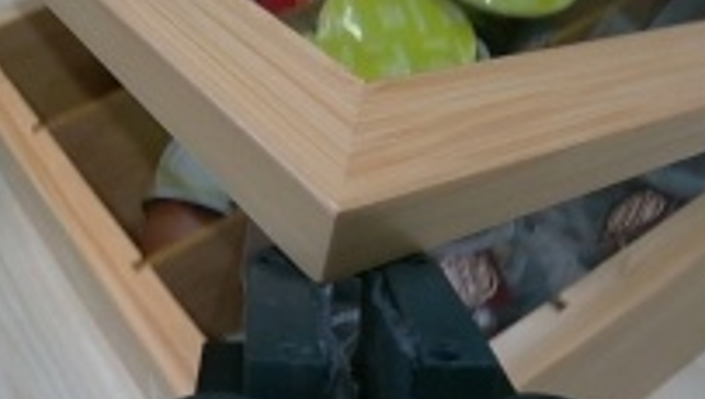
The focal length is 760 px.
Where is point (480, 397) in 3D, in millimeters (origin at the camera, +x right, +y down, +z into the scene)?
(12, 19, 73)

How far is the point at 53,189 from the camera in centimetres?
20.2

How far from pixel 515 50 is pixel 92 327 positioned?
178 millimetres

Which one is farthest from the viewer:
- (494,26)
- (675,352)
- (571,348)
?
(494,26)

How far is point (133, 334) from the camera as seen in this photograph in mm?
171

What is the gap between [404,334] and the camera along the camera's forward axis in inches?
3.10

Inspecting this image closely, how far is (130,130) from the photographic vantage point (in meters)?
0.242

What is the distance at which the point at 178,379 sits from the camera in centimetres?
15.8

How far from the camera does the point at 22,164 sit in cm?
21.0

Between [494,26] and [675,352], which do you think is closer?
[675,352]

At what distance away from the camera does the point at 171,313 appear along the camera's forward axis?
0.170m

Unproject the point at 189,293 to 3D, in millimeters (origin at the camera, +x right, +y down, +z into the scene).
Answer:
(-44, 25, 197)

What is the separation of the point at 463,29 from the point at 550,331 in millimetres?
130

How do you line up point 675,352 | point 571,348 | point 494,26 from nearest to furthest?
1. point 571,348
2. point 675,352
3. point 494,26

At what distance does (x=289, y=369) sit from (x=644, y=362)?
0.163m

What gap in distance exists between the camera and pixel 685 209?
189mm

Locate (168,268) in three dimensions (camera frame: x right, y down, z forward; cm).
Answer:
(-4.7, 1.8, 18.8)

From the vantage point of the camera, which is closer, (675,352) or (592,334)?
(592,334)

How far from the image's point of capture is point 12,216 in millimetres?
300

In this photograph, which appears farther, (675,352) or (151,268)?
(675,352)

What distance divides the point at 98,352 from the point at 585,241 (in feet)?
0.527

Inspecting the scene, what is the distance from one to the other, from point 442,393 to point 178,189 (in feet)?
0.598
